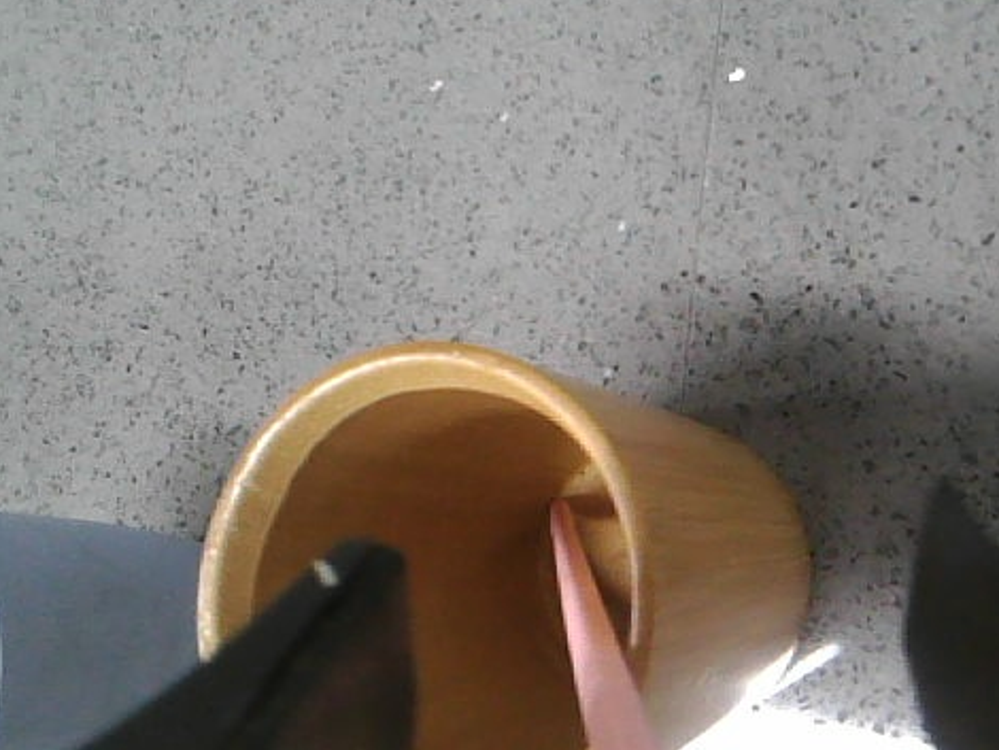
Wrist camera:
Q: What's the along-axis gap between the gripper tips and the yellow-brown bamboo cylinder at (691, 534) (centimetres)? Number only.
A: 5.2
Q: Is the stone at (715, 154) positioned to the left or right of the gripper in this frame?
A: right
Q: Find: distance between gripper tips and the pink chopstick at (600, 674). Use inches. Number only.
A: 1.1
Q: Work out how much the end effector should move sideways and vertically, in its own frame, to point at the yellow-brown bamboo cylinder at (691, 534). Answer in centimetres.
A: 0.7 right, then 2.3 down
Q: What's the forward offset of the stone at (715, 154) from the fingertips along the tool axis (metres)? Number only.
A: 0.204
